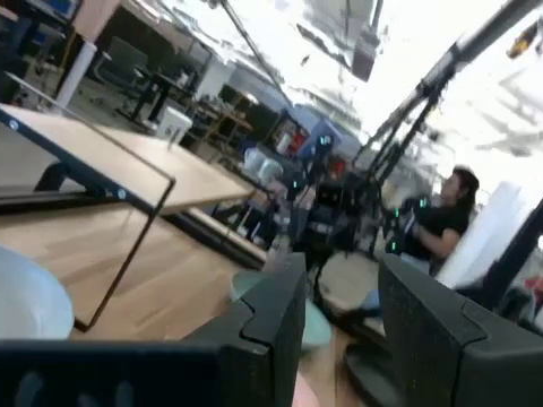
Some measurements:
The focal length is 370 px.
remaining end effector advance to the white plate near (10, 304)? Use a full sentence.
The remaining forward travel before the fingers are even with the white plate is 7.6 inches.

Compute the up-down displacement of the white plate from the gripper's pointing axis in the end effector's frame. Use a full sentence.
In the wrist camera image, the vertical offset of the white plate from the gripper's pointing line is 5.9 inches down.

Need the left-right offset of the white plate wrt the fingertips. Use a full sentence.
The side offset from the fingertips to the white plate works out to 11.8 inches left.

